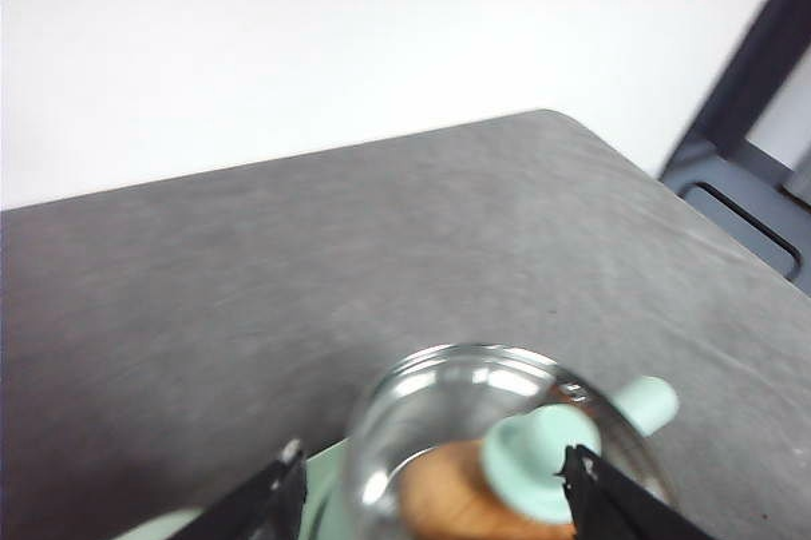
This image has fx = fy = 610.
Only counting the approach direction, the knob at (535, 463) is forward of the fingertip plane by 9.8 cm.
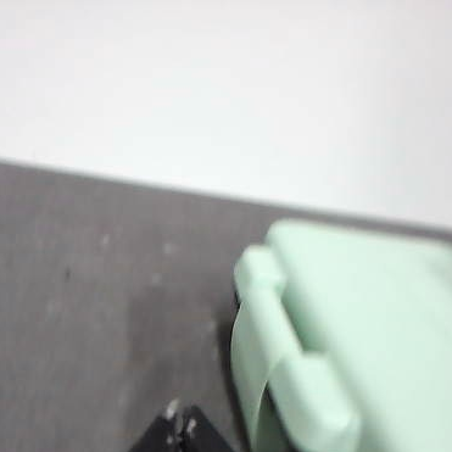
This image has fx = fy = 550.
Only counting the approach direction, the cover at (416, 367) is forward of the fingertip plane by 13.2 cm.
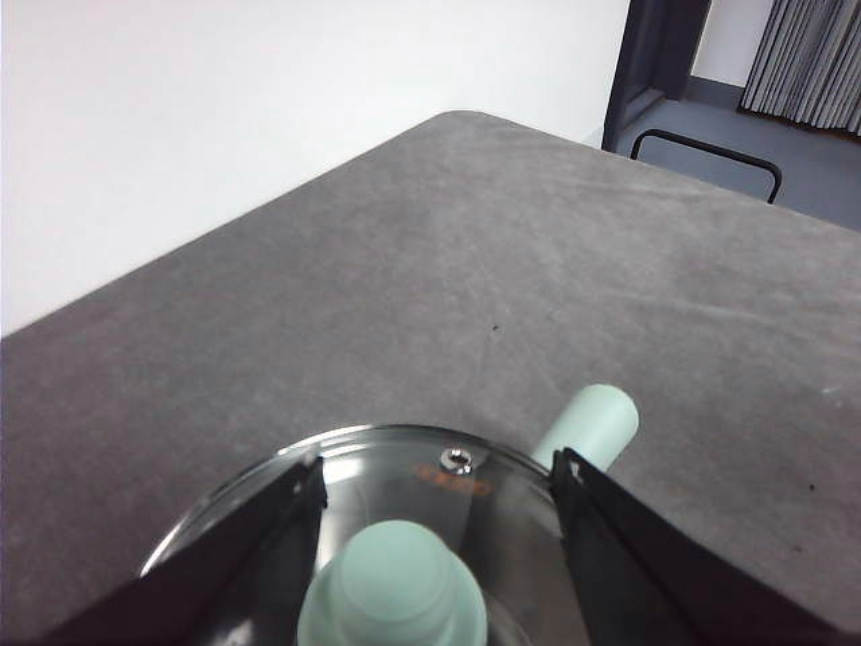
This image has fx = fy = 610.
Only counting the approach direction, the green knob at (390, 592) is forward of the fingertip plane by 0.9 cm.
